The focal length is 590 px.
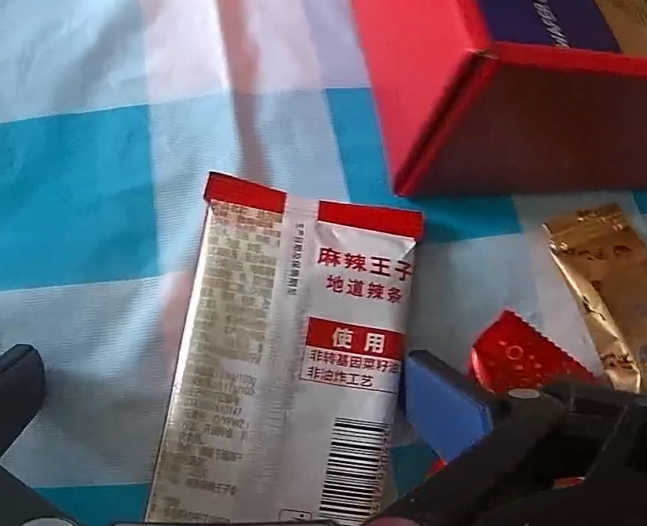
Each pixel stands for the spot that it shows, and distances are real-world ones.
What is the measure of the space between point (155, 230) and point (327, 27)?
0.092 meters

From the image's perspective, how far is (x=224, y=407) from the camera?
0.139 m

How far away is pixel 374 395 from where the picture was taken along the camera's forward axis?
147 mm

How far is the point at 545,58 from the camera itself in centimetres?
11.4

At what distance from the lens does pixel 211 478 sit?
13.4 centimetres

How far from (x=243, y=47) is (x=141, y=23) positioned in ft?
0.116

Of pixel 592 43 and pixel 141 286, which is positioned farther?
pixel 592 43

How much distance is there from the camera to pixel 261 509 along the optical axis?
134 millimetres

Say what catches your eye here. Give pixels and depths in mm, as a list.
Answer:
- silver-and-red spicy-strip packet (289, 370): 144 mm
- checked table (61, 166): 159 mm

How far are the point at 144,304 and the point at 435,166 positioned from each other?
8.6 cm

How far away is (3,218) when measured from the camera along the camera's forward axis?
0.152 m

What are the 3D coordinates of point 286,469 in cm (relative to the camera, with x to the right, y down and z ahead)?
(-0.8, 5.1, 13.8)

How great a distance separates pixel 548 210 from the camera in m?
0.184

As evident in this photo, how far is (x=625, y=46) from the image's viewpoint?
0.217 meters

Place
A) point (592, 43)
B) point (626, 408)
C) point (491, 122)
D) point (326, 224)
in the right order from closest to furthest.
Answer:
point (626, 408) < point (491, 122) < point (326, 224) < point (592, 43)

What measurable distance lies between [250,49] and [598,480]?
16.0cm

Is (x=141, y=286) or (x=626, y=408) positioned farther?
(x=141, y=286)

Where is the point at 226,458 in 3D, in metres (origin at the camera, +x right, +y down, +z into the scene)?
(-0.022, 0.048, 0.136)
